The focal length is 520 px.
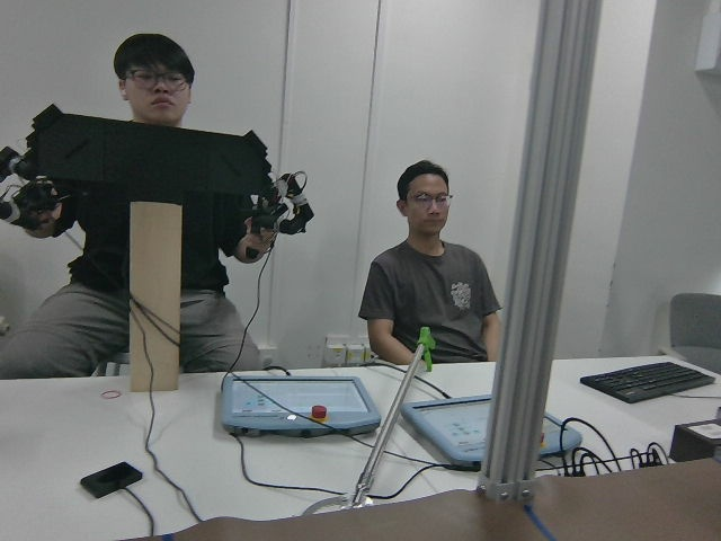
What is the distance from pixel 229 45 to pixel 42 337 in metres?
1.516

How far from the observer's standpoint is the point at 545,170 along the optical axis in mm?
512

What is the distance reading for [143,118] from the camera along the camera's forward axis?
4.568 ft

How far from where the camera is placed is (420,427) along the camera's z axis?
36.06 inches

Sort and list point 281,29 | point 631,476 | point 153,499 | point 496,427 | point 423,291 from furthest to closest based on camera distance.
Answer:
1. point 281,29
2. point 423,291
3. point 153,499
4. point 631,476
5. point 496,427

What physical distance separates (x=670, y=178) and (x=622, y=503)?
7.236ft

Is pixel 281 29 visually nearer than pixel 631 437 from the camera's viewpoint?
No

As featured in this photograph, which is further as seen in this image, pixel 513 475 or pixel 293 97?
pixel 293 97

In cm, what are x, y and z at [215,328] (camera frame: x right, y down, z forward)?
(-40.9, 15.8, 147.9)

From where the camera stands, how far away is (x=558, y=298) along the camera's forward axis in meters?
0.558

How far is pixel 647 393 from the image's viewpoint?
43.28 inches

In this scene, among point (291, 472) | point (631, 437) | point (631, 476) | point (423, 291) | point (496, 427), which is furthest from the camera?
point (423, 291)

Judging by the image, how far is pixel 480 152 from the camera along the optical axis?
2756 millimetres

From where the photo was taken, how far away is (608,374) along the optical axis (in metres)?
1.171

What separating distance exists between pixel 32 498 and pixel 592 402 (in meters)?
0.959

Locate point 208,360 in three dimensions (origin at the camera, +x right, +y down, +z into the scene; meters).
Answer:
(-0.421, 0.242, 1.452)

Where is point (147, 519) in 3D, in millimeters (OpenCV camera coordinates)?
(-264, 304, 645)

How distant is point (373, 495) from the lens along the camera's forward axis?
0.746 metres

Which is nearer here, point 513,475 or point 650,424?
point 513,475

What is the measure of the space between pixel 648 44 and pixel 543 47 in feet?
7.720

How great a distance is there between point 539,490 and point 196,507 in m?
0.425

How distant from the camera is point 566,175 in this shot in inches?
20.24

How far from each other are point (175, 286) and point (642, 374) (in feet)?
3.425
